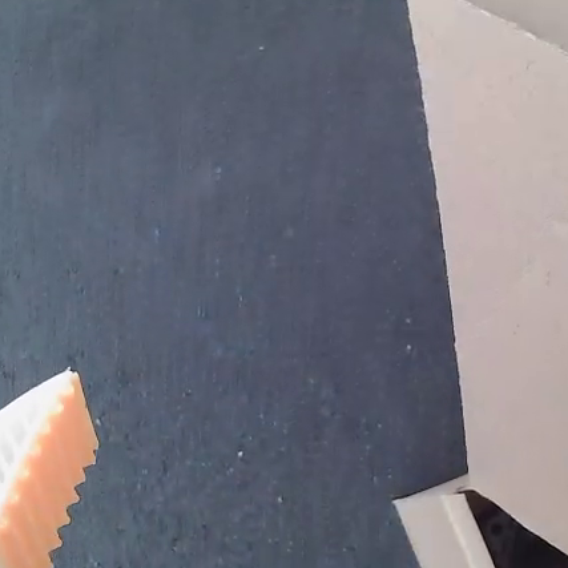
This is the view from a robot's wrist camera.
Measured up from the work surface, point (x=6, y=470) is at 16.3 cm.
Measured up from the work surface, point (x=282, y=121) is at 0.0 cm.
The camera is 27.0 cm above the work surface.
